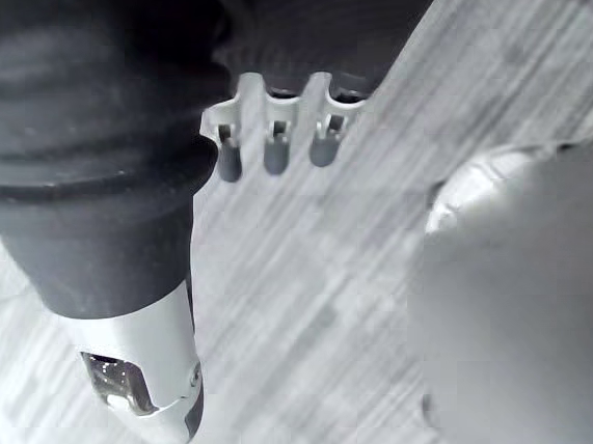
Farther one, the spot at pixel (492, 363) or the spot at pixel (347, 257)?
=> The spot at pixel (347, 257).
Which of the spot at pixel (591, 357) and the spot at pixel (366, 143) is at the greater distance from the camera?
=> The spot at pixel (366, 143).
Determine whether the spot at pixel (563, 285) or the spot at pixel (317, 228) is closer to the camera.
=> The spot at pixel (563, 285).
Taking 10 in as the threshold, is the spot at pixel (288, 196) beyond it from the camera? (yes/no)
=> Yes.
Find the distance between the spot at pixel (563, 285) and the spot at pixel (288, 196). (in inches)
=> 19.5 in.
